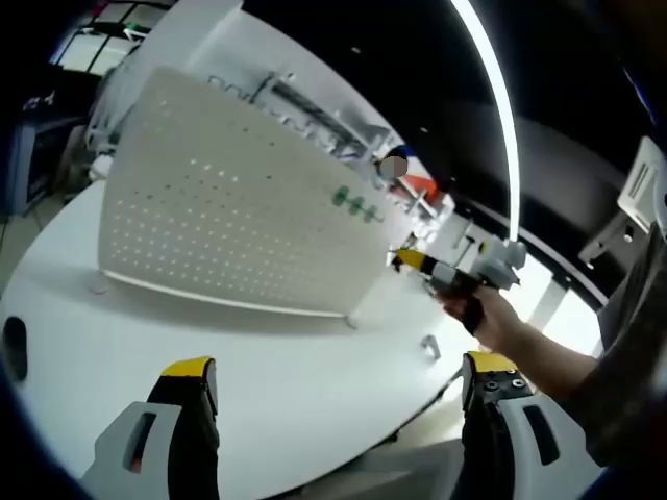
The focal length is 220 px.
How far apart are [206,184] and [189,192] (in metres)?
0.03

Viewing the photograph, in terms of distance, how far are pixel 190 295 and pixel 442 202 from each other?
198.83 inches

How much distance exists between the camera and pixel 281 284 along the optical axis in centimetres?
49.2

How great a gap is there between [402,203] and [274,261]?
3.80 meters

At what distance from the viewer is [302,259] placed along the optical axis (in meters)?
0.48

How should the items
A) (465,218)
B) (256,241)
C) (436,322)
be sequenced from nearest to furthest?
(256,241) → (436,322) → (465,218)

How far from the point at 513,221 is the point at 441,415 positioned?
378.1cm

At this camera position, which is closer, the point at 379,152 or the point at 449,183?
the point at 379,152

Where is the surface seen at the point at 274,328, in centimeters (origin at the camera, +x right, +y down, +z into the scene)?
(-14.0, 16.5, 46.5)

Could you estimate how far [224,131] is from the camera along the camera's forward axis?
0.27 metres

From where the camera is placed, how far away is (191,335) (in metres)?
0.30

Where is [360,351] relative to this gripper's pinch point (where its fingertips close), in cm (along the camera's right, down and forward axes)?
(6.6, 21.6, 44.6)

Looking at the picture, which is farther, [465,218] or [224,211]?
[465,218]

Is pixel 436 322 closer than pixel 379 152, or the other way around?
pixel 436 322

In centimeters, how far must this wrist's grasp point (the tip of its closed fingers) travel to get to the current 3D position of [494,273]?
24.5

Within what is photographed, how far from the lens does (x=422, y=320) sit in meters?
1.14

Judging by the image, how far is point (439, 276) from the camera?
27.5 cm

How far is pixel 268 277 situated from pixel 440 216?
4.98 meters

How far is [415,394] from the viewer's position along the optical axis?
49.7cm

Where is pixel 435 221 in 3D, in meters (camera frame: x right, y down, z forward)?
(2.226, -0.766, 4.644)

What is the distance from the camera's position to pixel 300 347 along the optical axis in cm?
45.7

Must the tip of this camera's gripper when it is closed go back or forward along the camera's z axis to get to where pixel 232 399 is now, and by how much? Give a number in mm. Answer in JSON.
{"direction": "forward", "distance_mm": 129}

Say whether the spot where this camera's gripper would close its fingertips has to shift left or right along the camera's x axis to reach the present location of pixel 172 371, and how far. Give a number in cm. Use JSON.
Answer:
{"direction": "left", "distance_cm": 7.0}

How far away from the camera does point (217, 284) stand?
1.313 ft

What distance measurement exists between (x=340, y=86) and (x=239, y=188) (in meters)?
3.05

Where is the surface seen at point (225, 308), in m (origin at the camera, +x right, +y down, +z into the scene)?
(-0.238, 0.115, 0.422)

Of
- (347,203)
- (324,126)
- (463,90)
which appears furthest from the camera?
(324,126)
